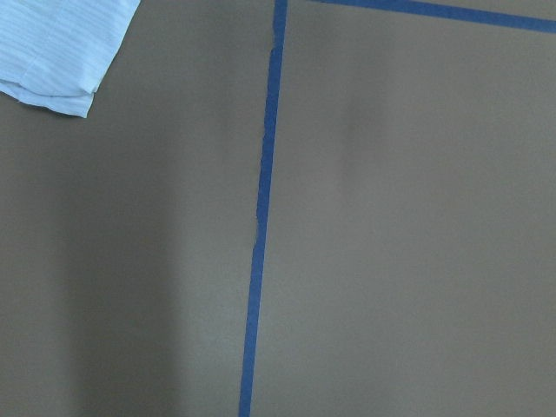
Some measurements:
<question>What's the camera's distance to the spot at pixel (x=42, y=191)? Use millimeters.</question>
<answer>314 millimeters</answer>
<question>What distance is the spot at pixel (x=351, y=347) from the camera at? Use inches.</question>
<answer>13.9 inches</answer>
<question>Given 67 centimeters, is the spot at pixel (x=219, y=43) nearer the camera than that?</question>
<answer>yes</answer>
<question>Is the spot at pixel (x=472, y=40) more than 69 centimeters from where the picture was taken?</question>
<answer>no</answer>
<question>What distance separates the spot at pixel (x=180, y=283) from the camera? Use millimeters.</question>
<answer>332 millimeters</answer>
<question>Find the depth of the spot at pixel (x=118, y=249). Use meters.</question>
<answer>0.324 meters</answer>
